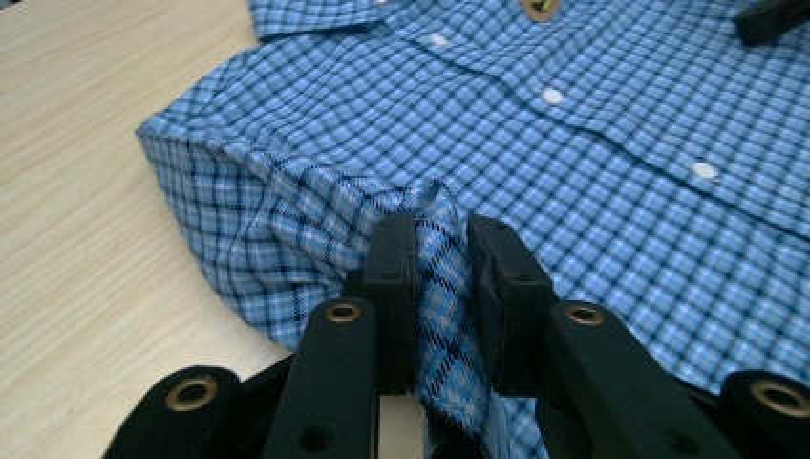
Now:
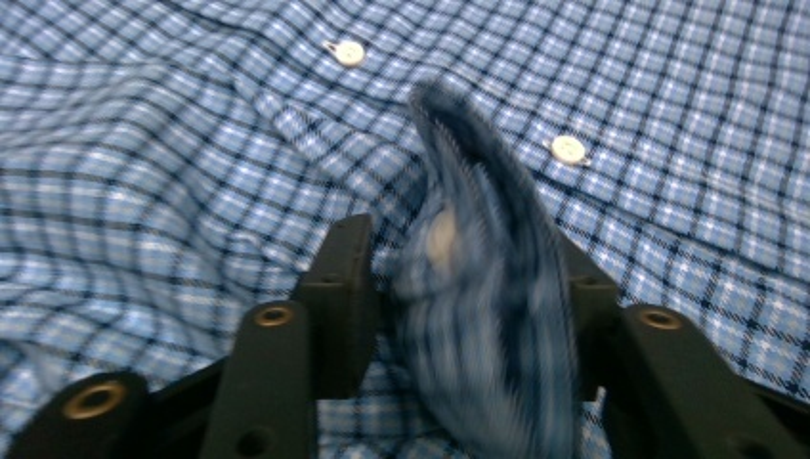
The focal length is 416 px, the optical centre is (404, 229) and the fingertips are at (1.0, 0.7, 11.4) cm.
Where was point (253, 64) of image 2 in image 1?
[490, 95]
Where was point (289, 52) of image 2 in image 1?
[514, 91]
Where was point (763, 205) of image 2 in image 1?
out of view
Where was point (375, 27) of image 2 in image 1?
[568, 84]
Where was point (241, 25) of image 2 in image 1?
[483, 72]
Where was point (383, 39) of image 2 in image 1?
[573, 91]
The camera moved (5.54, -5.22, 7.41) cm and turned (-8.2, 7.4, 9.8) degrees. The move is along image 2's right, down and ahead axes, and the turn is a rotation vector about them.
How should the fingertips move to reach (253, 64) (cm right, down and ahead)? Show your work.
Same point in image 1: (490, 95)
Lens distortion: small
With the camera's turn undone = (490, 95) rotated by (8.2, -7.4, -9.8) degrees = (409, 20)
Parallax in x = 409 − 253 = 156 px
Pixels from centre = 409 − 404 = 5 px
Depth = (focal length × move right − pixels from centre × move ahead) ÷ parallax = (416 × 5.54 − 5 × 7.41) ÷ 156 = (2304.64 − 37.05) ÷ 156 = 2267.59 ÷ 156 = 14.5 cm
Right of the camera = (x − centre x) × depth ÷ focal length = (253 − 404) × 14.5 ÷ 416 = -5.3 cm
Down from the camera = (y − centre y) × depth ÷ focal length = (64 − 229) × 14.5 ÷ 416 = -5.8 cm
From the fingertips = (right, down, depth) − fingertips = (-5.3, -5.8, 14.5) − (1.0, 0.7, 11.4) = (-6.3, -6.5, 3.1) cm
Is that point where the fingertips would close? no
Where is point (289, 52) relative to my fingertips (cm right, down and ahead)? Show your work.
Same point in image 1: (514, 91)
Lens distortion: small
With the camera's turn undone = (514, 91) rotated by (8.2, -7.4, -9.8) degrees = (432, 12)
Parallax in x = 432 − 289 = 143 px
Pixels from centre = 432 − 404 = 28 px
Depth = (focal length × move right − pixels from centre × move ahead) ÷ parallax = (416 × 5.54 − 28 × 7.41) ÷ 143 = (2304.64 − 207.48) ÷ 143 = 2097.16 ÷ 143 = 14.7 cm
Right of the camera = (x − centre x) × depth ÷ focal length = (289 − 404) × 14.7 ÷ 416 = -4.1 cm
Down from the camera = (y − centre y) × depth ÷ focal length = (52 − 229) × 14.7 ÷ 416 = -6.3 cm
From the fingertips = (right, down, depth) − fingertips = (-4.1, -6.3, 14.7) − (1.0, 0.7, 11.4) = (-5.1, -7.0, 3.3) cm
Is that point where the fingertips would close? no
